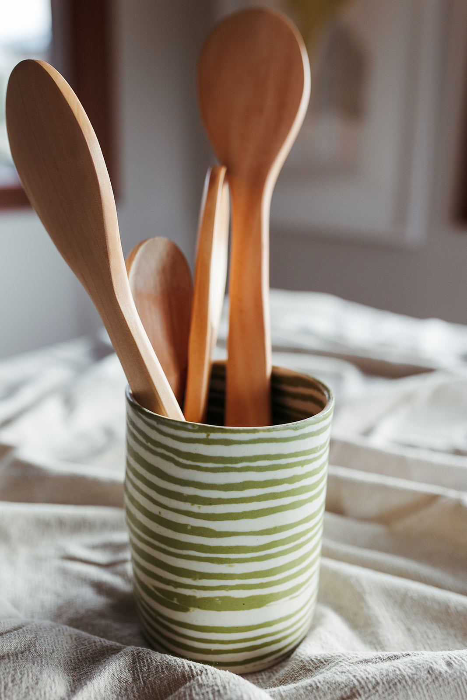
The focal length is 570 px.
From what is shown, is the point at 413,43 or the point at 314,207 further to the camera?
the point at 314,207

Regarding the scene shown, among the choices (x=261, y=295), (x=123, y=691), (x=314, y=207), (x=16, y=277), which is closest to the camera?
(x=123, y=691)

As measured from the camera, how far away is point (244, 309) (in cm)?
33

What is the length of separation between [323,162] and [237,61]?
188 centimetres

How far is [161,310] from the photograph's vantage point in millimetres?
310

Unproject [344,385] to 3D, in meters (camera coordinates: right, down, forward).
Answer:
(0.14, 0.04, 0.71)

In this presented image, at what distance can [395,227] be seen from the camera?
2014mm

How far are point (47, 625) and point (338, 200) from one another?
201 cm

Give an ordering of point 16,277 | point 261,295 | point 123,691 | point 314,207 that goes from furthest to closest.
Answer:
point 314,207
point 16,277
point 261,295
point 123,691

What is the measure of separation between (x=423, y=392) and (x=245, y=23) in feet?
1.51

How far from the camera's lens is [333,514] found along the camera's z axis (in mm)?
443

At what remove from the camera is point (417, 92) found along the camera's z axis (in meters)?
1.86

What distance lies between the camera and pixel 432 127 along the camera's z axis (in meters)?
1.90

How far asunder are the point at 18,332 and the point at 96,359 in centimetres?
108

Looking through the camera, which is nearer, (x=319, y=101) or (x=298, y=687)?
(x=298, y=687)

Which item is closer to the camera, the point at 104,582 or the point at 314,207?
the point at 104,582

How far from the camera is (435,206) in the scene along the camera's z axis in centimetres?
198

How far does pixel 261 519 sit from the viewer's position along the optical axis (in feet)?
0.83

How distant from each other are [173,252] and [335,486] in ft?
0.78

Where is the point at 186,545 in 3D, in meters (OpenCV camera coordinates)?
(-0.02, 0.09, 0.25)

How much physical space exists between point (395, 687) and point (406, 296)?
78.3 inches

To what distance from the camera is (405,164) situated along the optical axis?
6.35ft

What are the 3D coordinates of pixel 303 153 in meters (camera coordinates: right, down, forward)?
(0.26, -0.73, 2.13)
